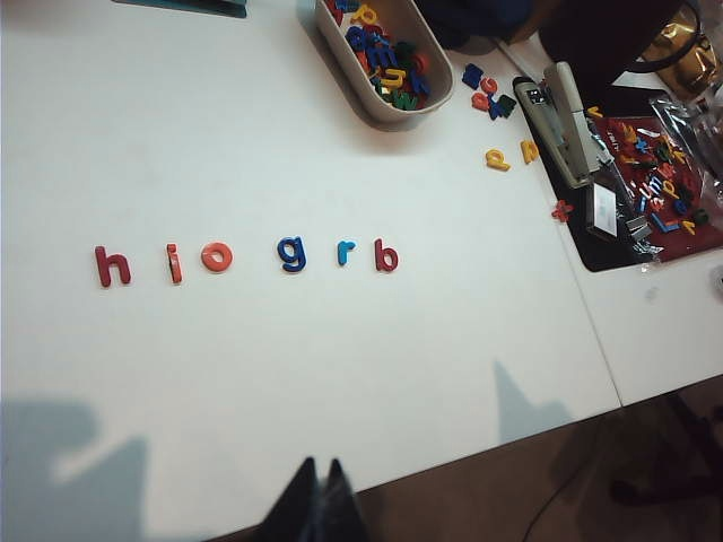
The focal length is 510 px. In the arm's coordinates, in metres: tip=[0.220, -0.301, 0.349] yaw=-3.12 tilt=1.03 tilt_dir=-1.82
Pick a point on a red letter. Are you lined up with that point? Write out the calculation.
Red letter: pixel (104, 260)
Spot straight below the gripper: (163, 515)
Offset right in the picture ≈ -0.077 m
Offset up in the picture ≈ 0.175 m
Picture right, in the arm's axes = (cos(yaw), sin(yaw)) = (cos(-3.12), sin(-3.12)) = (-1.000, -0.022)
Picture up, in the arm's axes = (-sin(yaw), cos(yaw)) = (0.022, -1.000)
Move = offset right · picture right + offset up · picture up = -0.077 · (-1.000, -0.022) + 0.175 · (0.022, -1.000) = (0.081, -0.173) m
New position = tip + move = (0.220, -0.301) + (0.081, -0.173) = (0.301, -0.474) m
Distance to move = √(0.081² + (-0.173)²) = 0.191 m
Lined up (within 0.02 m)? 0.191 ≥ 0.02, so no
